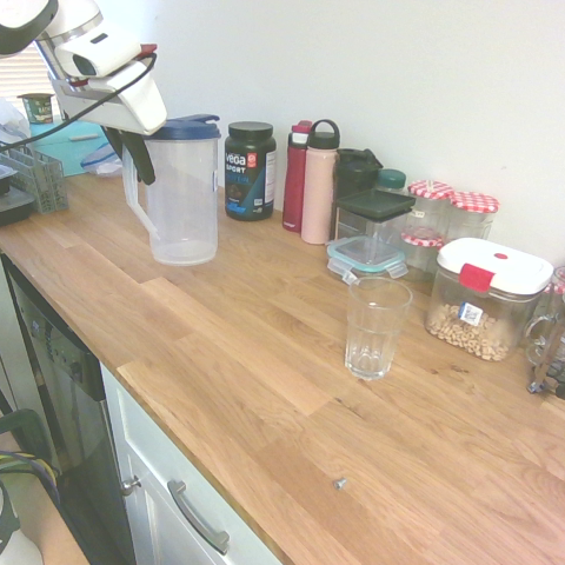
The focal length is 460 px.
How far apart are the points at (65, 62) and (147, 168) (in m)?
0.177
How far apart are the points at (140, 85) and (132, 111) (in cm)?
3.0
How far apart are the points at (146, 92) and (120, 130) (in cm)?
9.1
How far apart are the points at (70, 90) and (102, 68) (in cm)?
14.5
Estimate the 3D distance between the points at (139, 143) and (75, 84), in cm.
10.6
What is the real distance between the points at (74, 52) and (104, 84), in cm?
4.3
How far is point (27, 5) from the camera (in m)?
0.427
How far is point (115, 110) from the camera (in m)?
0.563
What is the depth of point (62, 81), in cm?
60.9
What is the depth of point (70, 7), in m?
0.493
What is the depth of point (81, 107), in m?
0.622
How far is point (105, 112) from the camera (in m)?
0.585
